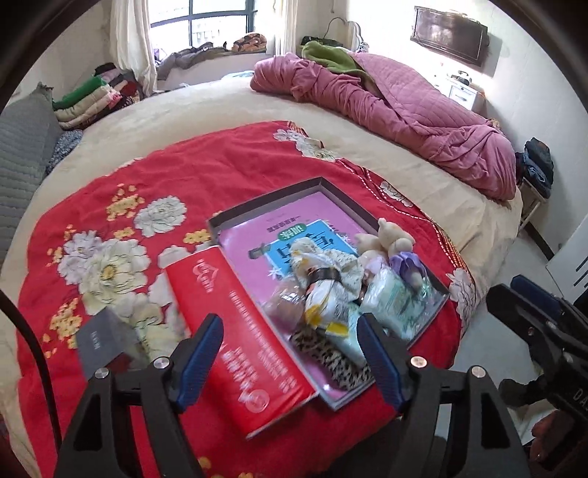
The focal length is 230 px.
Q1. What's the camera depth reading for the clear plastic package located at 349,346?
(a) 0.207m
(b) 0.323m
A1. a

